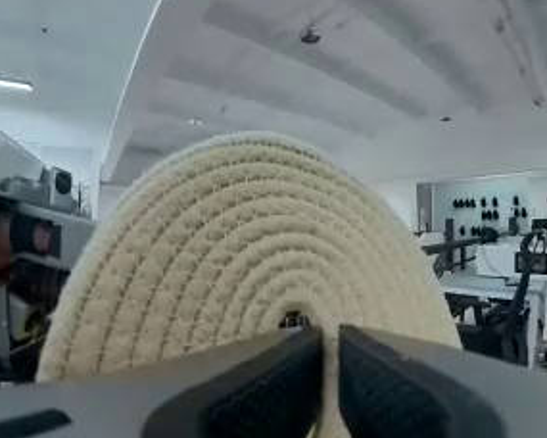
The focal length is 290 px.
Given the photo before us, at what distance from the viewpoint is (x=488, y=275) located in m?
1.894

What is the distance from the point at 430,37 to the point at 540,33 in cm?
143.7

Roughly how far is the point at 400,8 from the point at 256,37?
1844 millimetres

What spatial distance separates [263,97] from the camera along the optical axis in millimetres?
4861

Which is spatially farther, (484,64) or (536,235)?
(484,64)

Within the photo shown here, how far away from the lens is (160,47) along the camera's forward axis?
1.442 metres

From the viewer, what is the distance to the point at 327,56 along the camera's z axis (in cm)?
385.6

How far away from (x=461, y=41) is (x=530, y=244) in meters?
3.127

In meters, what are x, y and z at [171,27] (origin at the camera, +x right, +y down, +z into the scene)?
(-0.548, -0.936, 1.270)

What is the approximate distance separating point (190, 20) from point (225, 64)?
10.487 feet

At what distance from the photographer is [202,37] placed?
3.431 meters

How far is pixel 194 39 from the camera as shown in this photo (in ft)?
11.384

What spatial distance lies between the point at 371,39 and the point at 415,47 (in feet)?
1.993

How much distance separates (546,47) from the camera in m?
2.308

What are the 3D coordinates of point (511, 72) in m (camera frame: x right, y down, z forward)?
(3.615, -2.246, 3.151)

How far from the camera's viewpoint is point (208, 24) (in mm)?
3100

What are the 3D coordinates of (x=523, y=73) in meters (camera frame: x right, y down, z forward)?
(3.644, -2.124, 2.951)

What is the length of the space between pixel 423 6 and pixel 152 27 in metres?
2.917

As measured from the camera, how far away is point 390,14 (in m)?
2.688
